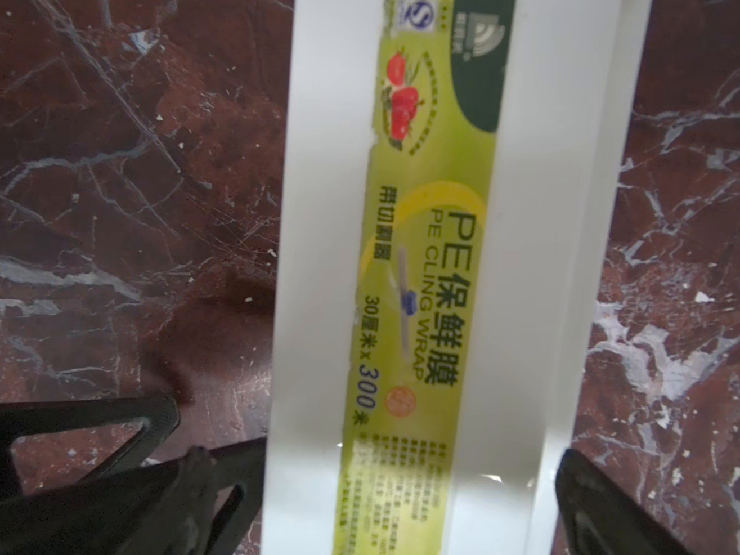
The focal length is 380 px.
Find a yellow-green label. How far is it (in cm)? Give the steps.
Location: (444, 47)
Edge pixels: (361, 254), (479, 266)
Span in the image = √((479 - 361)² + (266 - 254)²) = 119 px
Real span ≈ 2.8 cm
Depth = focal length · real span / span in the image = 380 · 2.8 / 119 = 8.9 cm
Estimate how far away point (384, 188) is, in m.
0.090
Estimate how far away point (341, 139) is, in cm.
8.9
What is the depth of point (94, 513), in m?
0.088
